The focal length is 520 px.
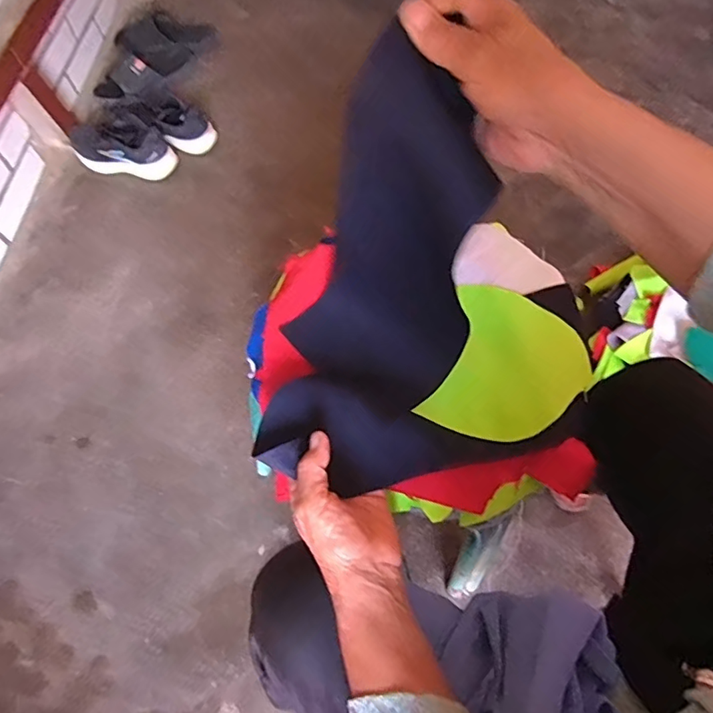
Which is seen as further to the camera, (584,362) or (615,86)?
(615,86)

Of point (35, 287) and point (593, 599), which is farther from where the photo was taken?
point (35, 287)

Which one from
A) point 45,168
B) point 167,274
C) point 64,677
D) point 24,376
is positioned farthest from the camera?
point 45,168

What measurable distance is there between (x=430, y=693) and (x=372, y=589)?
68mm

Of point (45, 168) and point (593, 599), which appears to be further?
point (45, 168)

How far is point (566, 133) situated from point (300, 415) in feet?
0.876

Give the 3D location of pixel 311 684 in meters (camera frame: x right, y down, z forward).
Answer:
(-0.031, 0.224, 0.357)

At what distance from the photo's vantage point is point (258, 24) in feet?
4.763

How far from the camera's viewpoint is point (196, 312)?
3.341 feet

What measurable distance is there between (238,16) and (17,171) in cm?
78.0

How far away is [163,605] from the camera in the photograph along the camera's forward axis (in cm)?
78.0

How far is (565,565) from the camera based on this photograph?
2.620 ft

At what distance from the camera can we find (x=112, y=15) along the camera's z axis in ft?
4.725

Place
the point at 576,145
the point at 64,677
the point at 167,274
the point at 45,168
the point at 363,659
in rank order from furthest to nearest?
the point at 45,168 → the point at 167,274 → the point at 64,677 → the point at 363,659 → the point at 576,145

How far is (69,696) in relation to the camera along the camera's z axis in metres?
0.716

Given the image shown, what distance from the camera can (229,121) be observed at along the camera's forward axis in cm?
127.9

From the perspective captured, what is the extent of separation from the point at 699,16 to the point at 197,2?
1.407 m

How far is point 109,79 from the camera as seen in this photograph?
1.269 m

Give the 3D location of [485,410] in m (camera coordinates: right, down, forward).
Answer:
(0.107, 0.045, 0.438)

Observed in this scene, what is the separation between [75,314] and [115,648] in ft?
1.943

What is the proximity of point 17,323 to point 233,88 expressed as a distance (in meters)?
0.780

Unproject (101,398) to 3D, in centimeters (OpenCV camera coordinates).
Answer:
(-44.9, 7.3, 92.2)

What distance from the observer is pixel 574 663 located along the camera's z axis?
0.334 meters
